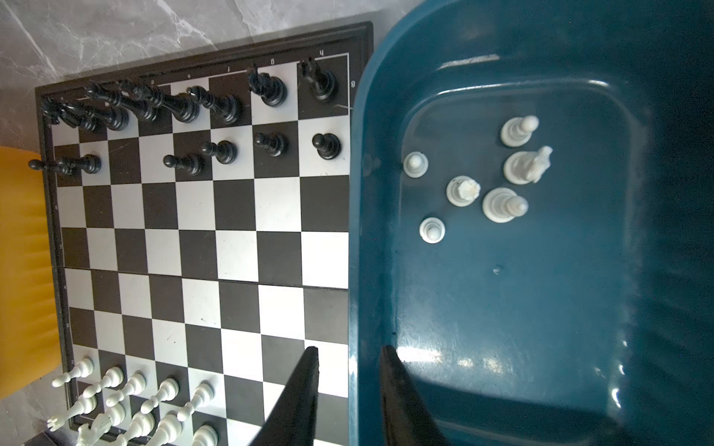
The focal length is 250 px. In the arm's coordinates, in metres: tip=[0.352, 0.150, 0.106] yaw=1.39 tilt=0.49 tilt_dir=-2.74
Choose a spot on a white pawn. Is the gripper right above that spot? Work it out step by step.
White pawn: pixel (519, 127)
Going straight down, the gripper lands at: (362, 323)
Error right in the picture ~ 0.079 m
Error up in the picture ~ 0.093 m
Picture right, in the arm's axes = (cos(yaw), sin(yaw)) = (cos(1.39), sin(1.39)) = (0.180, 0.984)
Picture up, in the arm's axes = (-sin(yaw), cos(yaw)) = (-0.984, 0.180)
Move = error right * picture right + error up * picture up = 0.079 * (0.180, 0.984) + 0.093 * (-0.984, 0.180) = (-0.077, 0.094) m
Target = tip + move = (0.352, 0.150) + (-0.077, 0.094) = (0.275, 0.244) m
Distance to move = sqrt((-0.077)**2 + 0.094**2) = 0.122 m
Lined up (within 0.02 m)? 0.122 >= 0.02, so no
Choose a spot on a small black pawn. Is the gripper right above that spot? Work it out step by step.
Small black pawn: pixel (328, 146)
Going straight down, the gripper lands at: (362, 323)
Error right in the picture ~ -0.028 m
Error up in the picture ~ 0.086 m
Picture right, in the arm's axes = (cos(yaw), sin(yaw)) = (cos(1.39), sin(1.39)) = (0.180, 0.984)
Picture up, in the arm's axes = (-sin(yaw), cos(yaw)) = (-0.984, 0.180)
Move = error right * picture right + error up * picture up = -0.028 * (0.180, 0.984) + 0.086 * (-0.984, 0.180) = (-0.090, -0.012) m
Target = tip + move = (0.352, 0.150) + (-0.090, -0.012) = (0.262, 0.138) m
Distance to move = sqrt((-0.090)**2 + (-0.012)**2) = 0.091 m
Lined up (within 0.02 m)? 0.091 >= 0.02, so no
